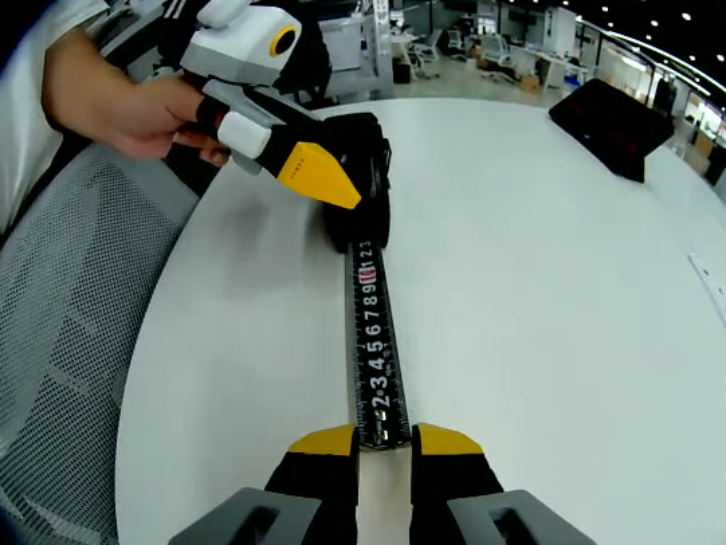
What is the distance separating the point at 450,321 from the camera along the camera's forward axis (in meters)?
0.17

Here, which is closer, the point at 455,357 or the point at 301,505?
the point at 301,505

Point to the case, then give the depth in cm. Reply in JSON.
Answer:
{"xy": [357, 164], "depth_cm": 17.7}

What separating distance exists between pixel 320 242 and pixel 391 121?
0.27m

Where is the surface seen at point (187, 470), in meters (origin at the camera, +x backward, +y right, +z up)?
(-0.116, -0.110, -0.117)

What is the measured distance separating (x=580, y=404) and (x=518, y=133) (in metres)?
0.38

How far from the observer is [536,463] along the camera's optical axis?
0.10 meters

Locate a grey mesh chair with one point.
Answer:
(47,387)

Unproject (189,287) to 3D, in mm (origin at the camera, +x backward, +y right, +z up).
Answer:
(-212, -149, -12)

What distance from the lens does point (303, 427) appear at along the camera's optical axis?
134 millimetres

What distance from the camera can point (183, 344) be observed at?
0.577ft

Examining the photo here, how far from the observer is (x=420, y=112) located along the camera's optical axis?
411 millimetres

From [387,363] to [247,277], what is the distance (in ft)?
0.45

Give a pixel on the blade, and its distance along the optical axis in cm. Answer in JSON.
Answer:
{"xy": [376, 352], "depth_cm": 13.5}

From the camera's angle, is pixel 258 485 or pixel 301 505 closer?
pixel 301 505

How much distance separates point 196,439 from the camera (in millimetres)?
130

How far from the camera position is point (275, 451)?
0.413 feet

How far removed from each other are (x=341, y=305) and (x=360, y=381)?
6.7cm

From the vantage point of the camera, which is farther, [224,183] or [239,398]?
[224,183]

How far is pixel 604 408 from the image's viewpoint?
109 millimetres
